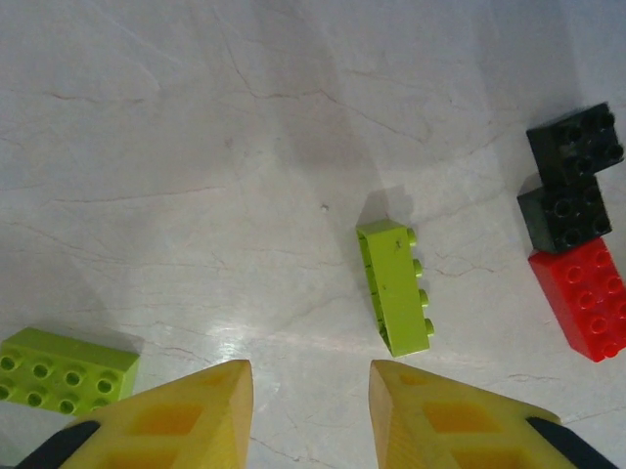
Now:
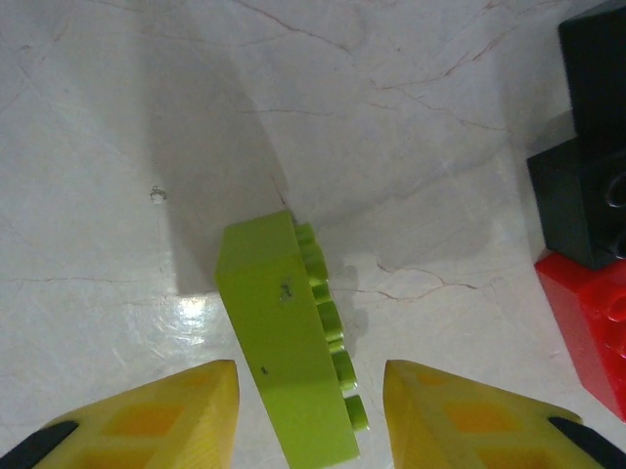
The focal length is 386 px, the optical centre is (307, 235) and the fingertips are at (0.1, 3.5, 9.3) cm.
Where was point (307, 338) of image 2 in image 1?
[406, 272]
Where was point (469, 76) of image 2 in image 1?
[481, 154]
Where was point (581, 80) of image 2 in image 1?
[539, 157]
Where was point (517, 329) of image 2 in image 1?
[522, 302]
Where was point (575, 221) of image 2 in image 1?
[543, 227]
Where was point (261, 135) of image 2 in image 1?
[378, 180]
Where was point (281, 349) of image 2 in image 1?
[393, 277]
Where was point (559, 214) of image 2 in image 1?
[536, 225]
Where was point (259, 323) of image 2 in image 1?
[384, 261]
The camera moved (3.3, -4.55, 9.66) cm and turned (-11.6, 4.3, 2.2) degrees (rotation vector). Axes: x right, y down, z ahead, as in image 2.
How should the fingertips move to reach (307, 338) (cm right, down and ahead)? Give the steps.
Match in image 1: (406, 272)
Lens distortion: small
Without the rotation = (406, 272) rotated by (11.6, -4.3, -2.2) degrees = (376, 190)
Parallax in y = 190 - 338 = -148 px
Pixels from centre = 190 - 235 = -45 px
Depth = (focal length * move down - pixels from centre * move ahead) / parallax = (386 * (-4.55) - (-45) * 9.66) / (-148) = (-1756.3 - (-434.7)) / (-148) = -1321.6 / (-148) = 8.9 cm
Right of the camera = (x - centre x) * depth / focal length = (307 - 307) * 8.9 / 386 = 0.0 cm
Down from the camera = (y - centre y) * depth / focal length = (338 - 235) * 8.9 / 386 = 2.4 cm
Offset = (right, down, depth) - fingertips = (0.0, 2.4, 8.9) - (0.1, 3.5, 9.3) = (-0.1, -1.1, -0.4) cm
Between the fingers? maybe
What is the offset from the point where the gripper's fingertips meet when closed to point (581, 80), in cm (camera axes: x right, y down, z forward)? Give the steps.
Match in image 1: (539, 157)
Lens distortion: small
Without the rotation = (539, 157) rotated by (11.6, -4.3, -2.2) degrees = (510, 67)
Parallax in x = 510 - 581 = -71 px
Pixels from centre = 510 - 307 = 203 px
Depth = (focal length * move right - pixels from centre * move ahead) / parallax = (386 * 3.3 - 203 * 9.66) / (-71) = (1273.8 - 1960.98) / (-71) = -687.18 / (-71) = 9.7 cm
Right of the camera = (x - centre x) * depth / focal length = (581 - 307) * 9.7 / 386 = 6.9 cm
Down from the camera = (y - centre y) * depth / focal length = (80 - 235) * 9.7 / 386 = -3.9 cm
Offset = (right, down, depth) - fingertips = (6.9, -3.9, 9.7) - (0.1, 3.5, 9.3) = (6.8, -7.4, 0.4) cm
Between the fingers? no
